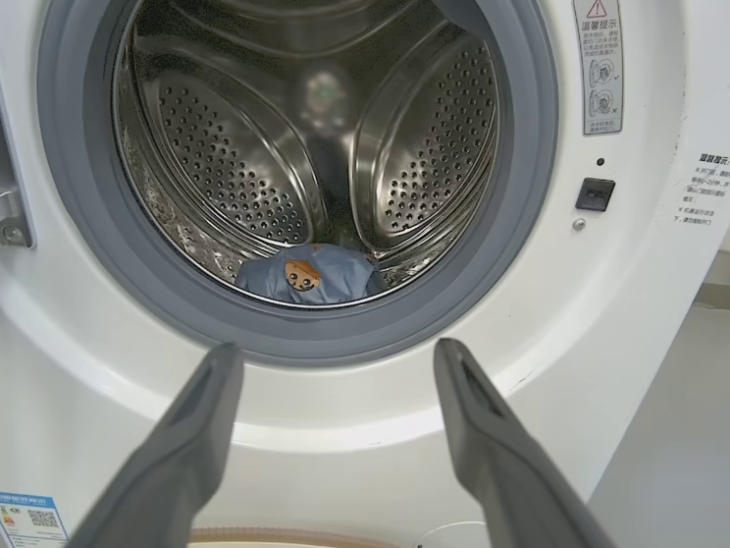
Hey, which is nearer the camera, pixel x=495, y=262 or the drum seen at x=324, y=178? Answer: The closer one is pixel x=495, y=262.
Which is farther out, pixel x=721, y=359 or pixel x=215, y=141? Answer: Looks like pixel x=721, y=359.
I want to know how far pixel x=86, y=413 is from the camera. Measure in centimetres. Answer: 38 cm from the camera.
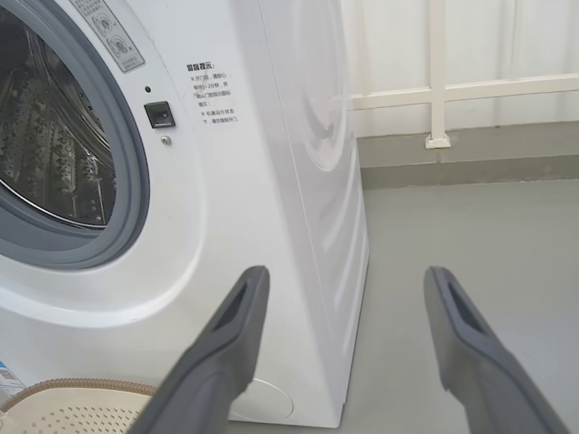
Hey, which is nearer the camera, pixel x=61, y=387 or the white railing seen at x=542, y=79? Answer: The closer one is pixel x=61, y=387.
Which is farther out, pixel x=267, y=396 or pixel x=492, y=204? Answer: Looks like pixel x=492, y=204.
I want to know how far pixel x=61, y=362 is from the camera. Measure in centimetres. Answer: 59 cm from the camera.
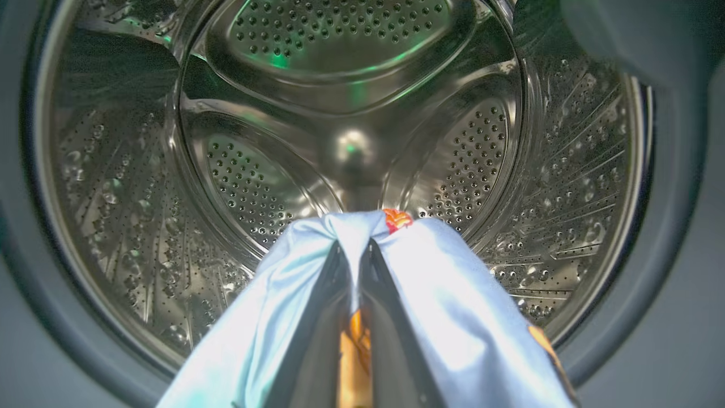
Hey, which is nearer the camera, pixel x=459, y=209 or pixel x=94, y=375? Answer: The closer one is pixel x=94, y=375.
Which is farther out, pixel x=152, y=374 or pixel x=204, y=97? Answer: Looks like pixel x=204, y=97.
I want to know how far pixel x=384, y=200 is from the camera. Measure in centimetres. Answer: 39 cm from the camera.
